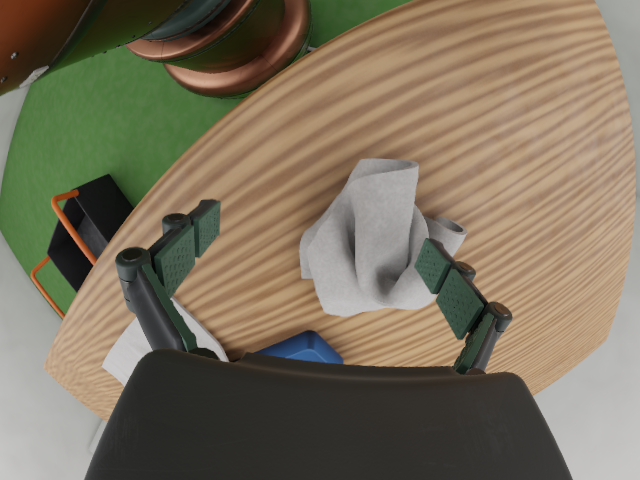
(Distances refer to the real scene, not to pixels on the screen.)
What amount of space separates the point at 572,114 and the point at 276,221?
0.36 metres

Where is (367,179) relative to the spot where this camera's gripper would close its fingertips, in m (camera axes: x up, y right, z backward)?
(0.039, 0.030, -0.006)

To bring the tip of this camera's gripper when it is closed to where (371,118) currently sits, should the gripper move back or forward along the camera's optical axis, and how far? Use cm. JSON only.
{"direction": "forward", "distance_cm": 3.2}

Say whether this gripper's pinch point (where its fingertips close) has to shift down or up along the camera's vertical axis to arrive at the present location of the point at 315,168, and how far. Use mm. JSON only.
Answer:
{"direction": "up", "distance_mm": 59}

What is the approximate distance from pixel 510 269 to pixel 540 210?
0.08 m

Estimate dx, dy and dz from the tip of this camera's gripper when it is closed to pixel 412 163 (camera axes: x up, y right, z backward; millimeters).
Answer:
(53, 65, -8)

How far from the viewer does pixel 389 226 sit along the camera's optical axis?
0.612 feet

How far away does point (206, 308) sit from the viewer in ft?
0.98

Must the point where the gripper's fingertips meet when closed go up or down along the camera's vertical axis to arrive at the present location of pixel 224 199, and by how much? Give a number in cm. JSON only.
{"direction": "up", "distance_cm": 3.6}

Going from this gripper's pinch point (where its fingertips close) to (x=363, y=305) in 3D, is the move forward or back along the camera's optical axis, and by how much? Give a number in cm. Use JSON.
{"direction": "forward", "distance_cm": 6.7}

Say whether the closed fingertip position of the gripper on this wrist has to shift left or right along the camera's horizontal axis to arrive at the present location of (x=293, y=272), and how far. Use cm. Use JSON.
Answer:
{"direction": "left", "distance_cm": 3.0}

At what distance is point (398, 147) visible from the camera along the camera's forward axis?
21.2 cm

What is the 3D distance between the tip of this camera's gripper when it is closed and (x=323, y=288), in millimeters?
73

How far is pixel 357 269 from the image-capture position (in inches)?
7.80

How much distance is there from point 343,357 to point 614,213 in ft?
1.62

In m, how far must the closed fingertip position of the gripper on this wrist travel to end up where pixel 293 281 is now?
0.12

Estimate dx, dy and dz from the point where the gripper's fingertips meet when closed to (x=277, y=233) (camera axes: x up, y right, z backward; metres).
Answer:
(0.003, -0.044, -0.081)

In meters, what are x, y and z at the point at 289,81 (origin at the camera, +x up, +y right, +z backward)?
(0.131, -0.025, -0.189)

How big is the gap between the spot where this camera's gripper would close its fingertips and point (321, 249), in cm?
4.4

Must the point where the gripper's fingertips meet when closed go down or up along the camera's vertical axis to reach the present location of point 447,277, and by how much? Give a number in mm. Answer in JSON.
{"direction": "down", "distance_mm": 25}
